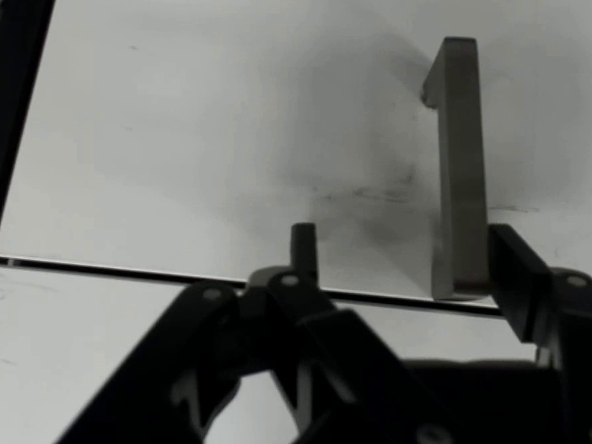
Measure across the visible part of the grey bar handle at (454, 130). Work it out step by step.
Actual span ≈ 9.1 cm
Opposite edges: (450, 37), (463, 299)
Span in the image = √((463 − 450)² + (299 − 37)²) = 262 px
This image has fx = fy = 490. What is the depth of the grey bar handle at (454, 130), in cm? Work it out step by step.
Distance from the camera = focal length × actual span / span in the image = 490 × 9.1 / 262 = 17.0 cm
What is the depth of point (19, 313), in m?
0.180
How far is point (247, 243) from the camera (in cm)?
18.8
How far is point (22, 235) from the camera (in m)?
0.185
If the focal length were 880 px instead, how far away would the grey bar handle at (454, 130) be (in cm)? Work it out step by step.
Distance from the camera = focal length × actual span / span in the image = 880 × 9.1 / 262 = 30.6 cm
